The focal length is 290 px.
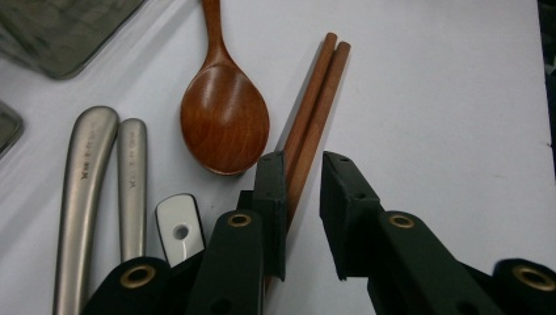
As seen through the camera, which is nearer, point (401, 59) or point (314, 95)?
point (314, 95)

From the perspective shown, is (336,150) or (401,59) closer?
(336,150)

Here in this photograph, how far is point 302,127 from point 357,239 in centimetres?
8.2

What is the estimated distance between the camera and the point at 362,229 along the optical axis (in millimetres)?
70

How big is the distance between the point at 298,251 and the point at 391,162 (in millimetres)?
69

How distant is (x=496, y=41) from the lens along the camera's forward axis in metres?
0.202

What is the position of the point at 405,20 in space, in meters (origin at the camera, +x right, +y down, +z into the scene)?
(0.092, -0.098, 0.203)

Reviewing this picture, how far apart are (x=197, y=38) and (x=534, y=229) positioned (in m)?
0.211

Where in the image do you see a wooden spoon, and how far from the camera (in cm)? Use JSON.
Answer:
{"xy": [226, 122], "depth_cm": 13.4}

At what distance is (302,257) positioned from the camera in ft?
0.411

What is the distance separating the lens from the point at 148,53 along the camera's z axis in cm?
16.5

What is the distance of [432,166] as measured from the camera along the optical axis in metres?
0.152

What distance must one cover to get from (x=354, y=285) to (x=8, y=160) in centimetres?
16.6

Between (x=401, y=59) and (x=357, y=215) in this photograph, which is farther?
(x=401, y=59)

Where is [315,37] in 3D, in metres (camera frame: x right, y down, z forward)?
(0.024, -0.078, 0.185)

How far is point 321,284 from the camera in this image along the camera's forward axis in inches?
4.77

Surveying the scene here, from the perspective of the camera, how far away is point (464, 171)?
0.153 m

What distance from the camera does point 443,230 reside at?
0.450 ft
